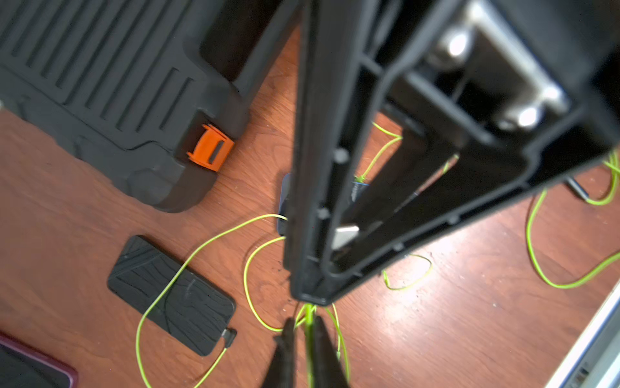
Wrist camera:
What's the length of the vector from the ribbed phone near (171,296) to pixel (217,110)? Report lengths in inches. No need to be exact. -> Roughly 8 inches in a straight line.
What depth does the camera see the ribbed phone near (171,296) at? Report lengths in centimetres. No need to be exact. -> Around 26 centimetres.
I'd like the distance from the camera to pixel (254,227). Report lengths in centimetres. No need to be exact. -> I'd say 26 centimetres.
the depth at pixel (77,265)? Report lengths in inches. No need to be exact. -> 11 inches or so.
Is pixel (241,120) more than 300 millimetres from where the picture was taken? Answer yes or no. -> No.
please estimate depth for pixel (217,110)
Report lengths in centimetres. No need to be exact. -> I'd say 19 centimetres.
